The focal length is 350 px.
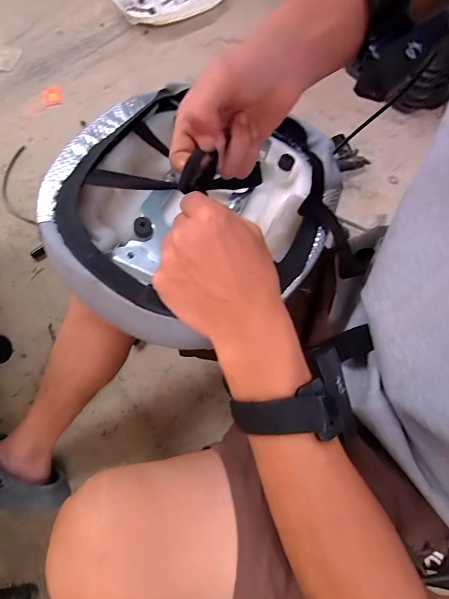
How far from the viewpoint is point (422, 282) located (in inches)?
11.62

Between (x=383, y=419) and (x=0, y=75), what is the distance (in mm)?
1276

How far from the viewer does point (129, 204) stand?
36.4 centimetres

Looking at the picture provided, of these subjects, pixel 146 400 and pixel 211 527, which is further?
pixel 146 400

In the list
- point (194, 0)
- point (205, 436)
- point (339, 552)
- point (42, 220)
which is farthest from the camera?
point (194, 0)

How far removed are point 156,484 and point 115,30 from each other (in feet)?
4.392

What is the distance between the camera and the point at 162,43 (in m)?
1.123

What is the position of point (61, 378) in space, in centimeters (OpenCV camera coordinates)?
(-24.8, 12.3, 47.0)

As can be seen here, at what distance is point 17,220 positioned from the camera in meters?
0.778

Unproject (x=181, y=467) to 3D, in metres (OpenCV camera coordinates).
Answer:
(-0.038, 0.140, 0.267)

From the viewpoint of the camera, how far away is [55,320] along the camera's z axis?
69.4 cm

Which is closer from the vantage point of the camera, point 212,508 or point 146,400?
point 212,508

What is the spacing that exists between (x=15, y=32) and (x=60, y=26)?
0.141 m

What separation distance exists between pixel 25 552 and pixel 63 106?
108.7cm

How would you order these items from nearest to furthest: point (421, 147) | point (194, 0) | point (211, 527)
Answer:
1. point (211, 527)
2. point (421, 147)
3. point (194, 0)

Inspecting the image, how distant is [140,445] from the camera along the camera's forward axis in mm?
617

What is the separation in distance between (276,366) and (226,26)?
1.321 metres

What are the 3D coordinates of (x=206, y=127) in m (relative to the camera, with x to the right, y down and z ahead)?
(-0.019, -0.121, 0.267)

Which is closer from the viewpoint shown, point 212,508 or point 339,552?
point 339,552

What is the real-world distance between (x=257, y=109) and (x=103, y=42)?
3.545ft

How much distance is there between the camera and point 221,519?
22.7 centimetres

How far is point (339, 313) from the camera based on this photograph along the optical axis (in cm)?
40.3

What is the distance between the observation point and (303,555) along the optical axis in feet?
0.675
